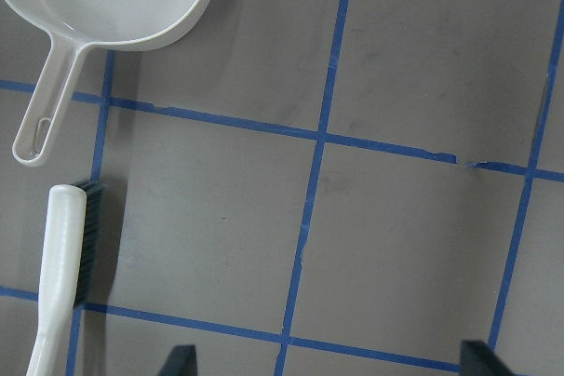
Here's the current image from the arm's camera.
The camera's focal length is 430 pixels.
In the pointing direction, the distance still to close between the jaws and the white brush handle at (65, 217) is 0.281m.
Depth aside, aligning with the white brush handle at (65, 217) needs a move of 0.246m to the left and 0.011m up.
